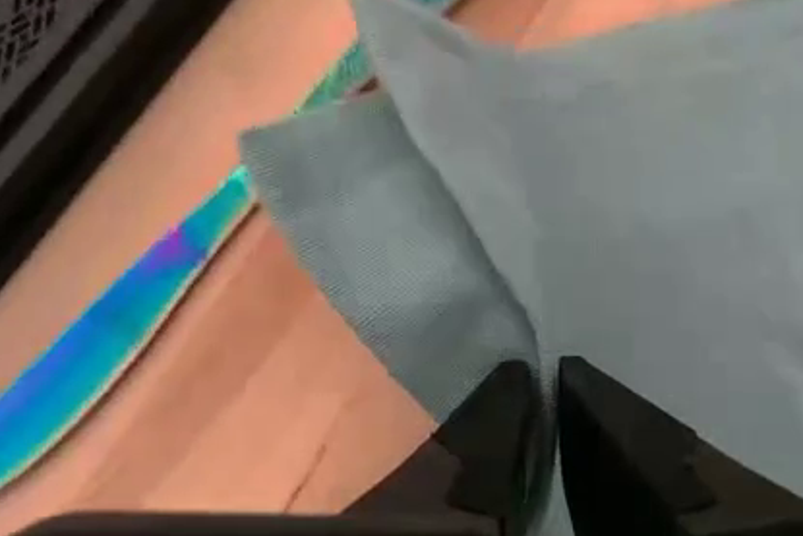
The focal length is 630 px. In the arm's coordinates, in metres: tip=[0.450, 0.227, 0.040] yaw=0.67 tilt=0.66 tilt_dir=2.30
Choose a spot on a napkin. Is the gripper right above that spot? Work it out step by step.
Napkin: at (484, 324)
Spot straight below the gripper: (537, 414)
Gap right in the picture: about -0.012 m
Gap up in the picture: about 0.020 m
Picture right, in the arm's axes = (cos(yaw), sin(yaw)) = (cos(0.67), sin(0.67)) = (0.784, 0.621)
Picture up, in the arm's axes = (-sin(yaw), cos(yaw)) = (-0.621, 0.784)
Move = gap right * picture right + gap up * picture up = -0.012 * (0.784, 0.621) + 0.020 * (-0.621, 0.784) = (-0.022, 0.008) m
Goal = tip + move = (0.450, 0.227) + (-0.022, 0.008) = (0.428, 0.235) m
Distance to move = sqrt((-0.022)^2 + 0.008^2) = 0.023 m
Lined up (within 0.02 m)? 0.023 >= 0.02, so no
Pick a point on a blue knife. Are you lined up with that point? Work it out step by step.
Blue knife: at (132, 316)
Spot straight below the gripper: (537, 414)
Gap right in the picture: about -0.100 m
Gap up in the picture: about 0.025 m
Picture right, in the arm's axes = (cos(yaw), sin(yaw)) = (cos(0.67), sin(0.67)) = (0.784, 0.621)
Picture up, in the arm's axes = (-sin(yaw), cos(yaw)) = (-0.621, 0.784)
Move = gap right * picture right + gap up * picture up = -0.100 * (0.784, 0.621) + 0.025 * (-0.621, 0.784) = (-0.094, -0.042) m
Goal = tip + move = (0.450, 0.227) + (-0.094, -0.042) = (0.356, 0.185) m
Distance to move = sqrt((-0.094)^2 + (-0.042)^2) = 0.103 m
Lined up (within 0.02 m)? 0.103 >= 0.02, so no
